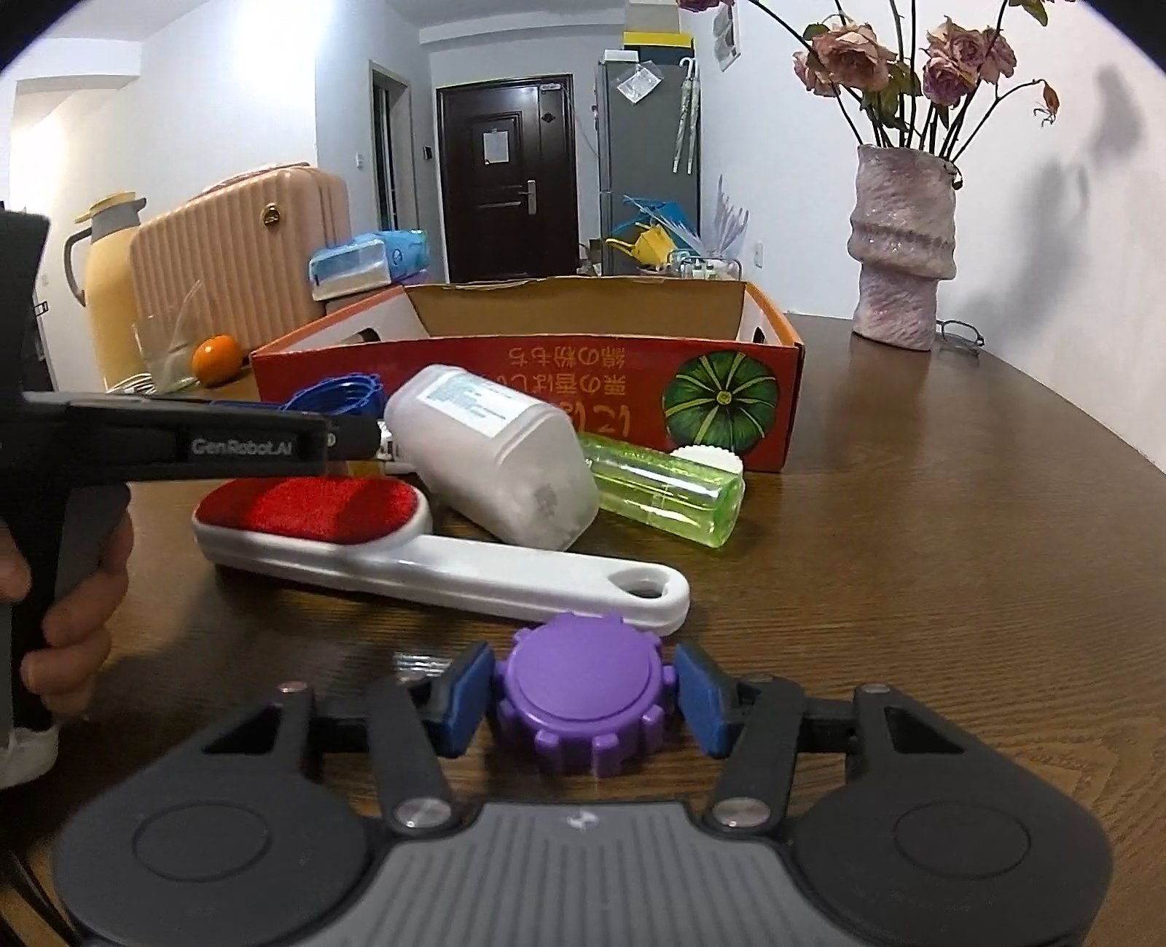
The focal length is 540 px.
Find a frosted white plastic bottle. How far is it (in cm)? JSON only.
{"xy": [496, 456], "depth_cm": 18.9}
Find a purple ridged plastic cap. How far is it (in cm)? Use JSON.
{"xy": [584, 700], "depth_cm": 12.3}
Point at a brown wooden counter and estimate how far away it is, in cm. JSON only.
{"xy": [948, 547], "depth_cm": 21.5}
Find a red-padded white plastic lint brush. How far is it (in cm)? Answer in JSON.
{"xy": [438, 554], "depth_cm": 18.9}
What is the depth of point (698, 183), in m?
2.514
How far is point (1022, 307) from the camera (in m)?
0.487
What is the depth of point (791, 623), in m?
0.183
